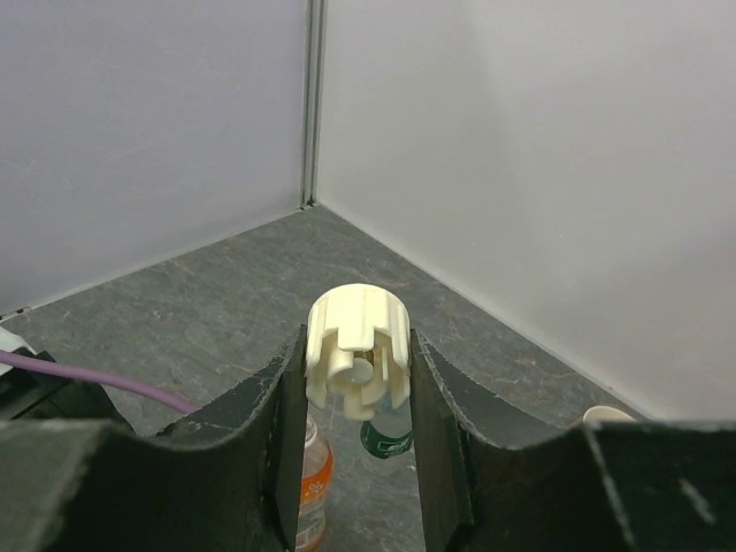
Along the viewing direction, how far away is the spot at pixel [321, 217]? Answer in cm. 106.6 cm
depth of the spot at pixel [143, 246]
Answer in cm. 90.7 cm
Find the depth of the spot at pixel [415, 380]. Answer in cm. 11.9 cm
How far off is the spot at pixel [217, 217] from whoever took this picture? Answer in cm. 100.5 cm
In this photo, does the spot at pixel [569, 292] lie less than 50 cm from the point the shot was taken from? No
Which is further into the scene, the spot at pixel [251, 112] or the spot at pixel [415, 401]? The spot at pixel [251, 112]
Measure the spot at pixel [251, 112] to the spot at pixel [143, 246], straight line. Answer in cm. 35.3 cm
